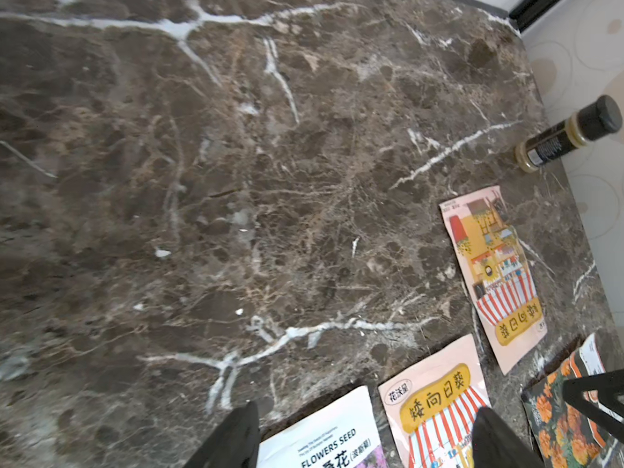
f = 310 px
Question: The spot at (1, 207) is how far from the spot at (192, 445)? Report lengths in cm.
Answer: 15.4cm

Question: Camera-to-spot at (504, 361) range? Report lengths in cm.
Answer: 28.6cm

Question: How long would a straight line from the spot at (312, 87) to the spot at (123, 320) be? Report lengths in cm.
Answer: 21.4cm

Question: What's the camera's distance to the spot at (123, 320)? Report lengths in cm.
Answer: 19.3cm

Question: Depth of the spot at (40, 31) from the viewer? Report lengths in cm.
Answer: 21.4cm

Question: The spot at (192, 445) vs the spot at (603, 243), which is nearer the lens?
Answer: the spot at (192, 445)

